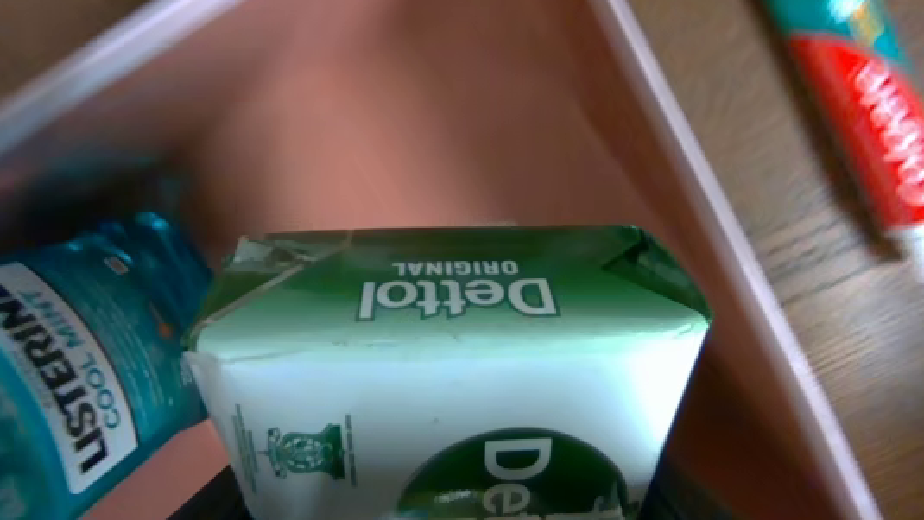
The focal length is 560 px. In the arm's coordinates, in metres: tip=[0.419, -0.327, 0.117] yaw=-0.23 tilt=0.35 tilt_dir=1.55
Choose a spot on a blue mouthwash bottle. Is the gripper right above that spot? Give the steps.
Blue mouthwash bottle: pixel (50, 393)
Going straight down, the gripper lands at: (452, 446)
Offset right in the picture ≈ -0.096 m
Offset up in the picture ≈ -0.005 m (measured in the arm's xy plane; from this camera angle, the point appears above the landing spot)
Picture right, in the arm's axes = (cos(yaw), sin(yaw)) = (cos(-0.23), sin(-0.23)) = (0.974, -0.228)
Picture up, in the arm's axes = (-sin(yaw), cos(yaw)) = (0.228, 0.974)
Move = offset right × picture right + offset up × picture up = -0.096 × (0.974, -0.228) + (-0.005) × (0.228, 0.974) = (-0.095, 0.017) m
Goal = tip + move = (0.419, -0.327) + (-0.095, 0.017) = (0.324, -0.310) m
Length of the move = √((-0.095)² + 0.017²) = 0.097 m
Lined up (within 0.02 m)? 0.097 ≥ 0.02, so no
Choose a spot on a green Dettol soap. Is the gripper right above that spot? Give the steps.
Green Dettol soap: pixel (443, 368)
Going straight down, the gripper lands at: (452, 446)
Offset right in the picture ≈ 0.003 m
Offset up in the picture ≈ 0.027 m
Picture right, in the arm's axes = (cos(yaw), sin(yaw)) = (cos(-0.23), sin(-0.23)) = (0.974, -0.228)
Picture up, in the arm's axes = (-sin(yaw), cos(yaw)) = (0.228, 0.974)
Move = offset right × picture right + offset up × picture up = 0.003 × (0.974, -0.228) + 0.027 × (0.228, 0.974) = (0.009, 0.026) m
Goal = tip + move = (0.419, -0.327) + (0.009, 0.026) = (0.428, -0.301) m
Length of the move = √(0.009² + 0.026²) = 0.028 m
Lined up (within 0.02 m)? 0.028 ≥ 0.02, so no
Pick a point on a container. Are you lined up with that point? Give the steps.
Container: pixel (370, 82)
Going straight down, the gripper lands at: (452, 446)
Offset right in the picture ≈ -0.041 m
Offset up in the picture ≈ 0.081 m
Picture right, in the arm's axes = (cos(yaw), sin(yaw)) = (cos(-0.23), sin(-0.23)) = (0.974, -0.228)
Picture up, in the arm's axes = (-sin(yaw), cos(yaw)) = (0.228, 0.974)
Move = offset right × picture right + offset up × picture up = -0.041 × (0.974, -0.228) + 0.081 × (0.228, 0.974) = (-0.021, 0.088) m
Goal = tip + move = (0.419, -0.327) + (-0.021, 0.088) = (0.398, -0.239) m
Length of the move = √((-0.021)² + 0.088²) = 0.090 m
Lined up (within 0.02 m)? 0.090 ≥ 0.02, so no
